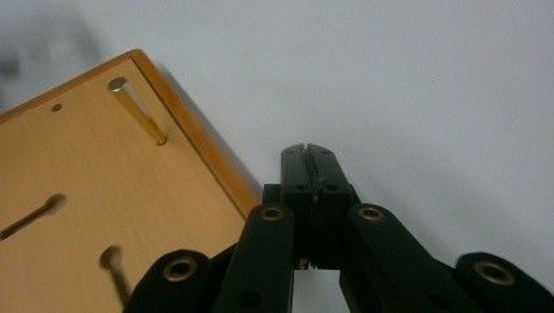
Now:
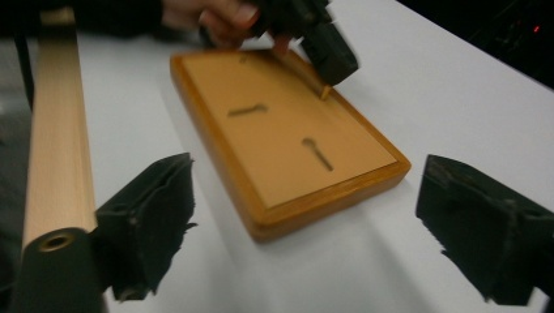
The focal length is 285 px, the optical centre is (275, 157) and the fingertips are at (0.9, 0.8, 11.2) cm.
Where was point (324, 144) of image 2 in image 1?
[135, 249]
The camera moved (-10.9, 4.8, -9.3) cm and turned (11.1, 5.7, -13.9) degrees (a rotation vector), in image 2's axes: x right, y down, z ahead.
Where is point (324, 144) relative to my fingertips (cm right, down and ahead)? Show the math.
Same point in image 1: (135, 249)
Lens distortion: small
With the camera's turn undone = (135, 249) rotated by (-11.1, -5.7, 13.9) degrees = (57, 276)
Parallax in x = 57 - 324 = -267 px
Pixels from centre = 57 - 275 = -218 px
Depth = (focal length * move right - pixels from centre * move ahead) / parallax = (285 * (-10.9) - (-218) * (-9.3)) / (-267) = (-3106.5 - 2027.4) / (-267) = -5133.9 / (-267) = 19.2 cm
Right of the camera = (x - centre x) * depth / focal length = (324 - 275) * 19.2 / 285 = 3.3 cm
Down from the camera = (y - centre y) * depth / focal length = (144 - 157) * 19.2 / 285 = -0.9 cm
From the fingertips = (right, down, depth) - fingertips = (3.3, -0.9, 19.2) - (0.9, 0.8, 11.2) = (2.4, -1.7, 8.0) cm
Would the fingertips close on that exact spot? no
